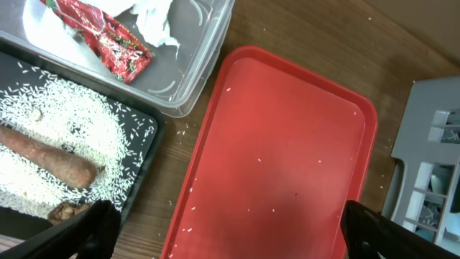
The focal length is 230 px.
Move the end effector until it points at the red-and-white wrapper — how far in each direction, sideways and vertical?
=> 15.0 centimeters left and 5.0 centimeters up to line up with the red-and-white wrapper.
What forward advance puts the fingertips level with the carrot stub?
=> 15.0 centimeters or so.
How far is the brown scrap beyond where the jaws currently end, along the gripper axis?
=> About 13.8 centimeters.
Which way should the end effector shift to line up with the black tray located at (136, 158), left or right?
=> Left, no doubt.
Measure the sideways offset of the carrot stub from the jaws.
=> 20.3 centimeters left to line up with the carrot stub.
How much do the fingers need to go left or right to get in line with the brown scrap?
=> Roughly 19.7 centimeters left.
The red-and-white wrapper is how far from the camera?
=> Estimated at 28.4 centimeters.
